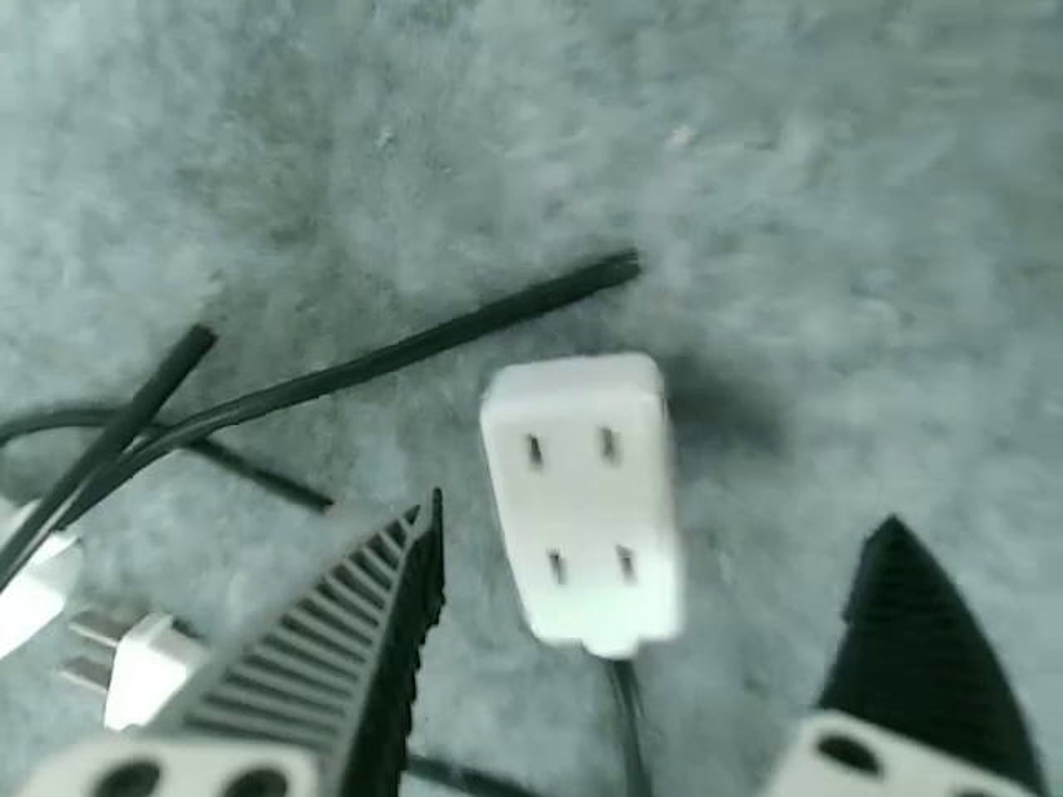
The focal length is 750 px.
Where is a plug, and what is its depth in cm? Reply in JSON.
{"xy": [577, 430], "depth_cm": 12.4}
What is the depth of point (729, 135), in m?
0.121
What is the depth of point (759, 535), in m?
0.146
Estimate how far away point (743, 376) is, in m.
0.135
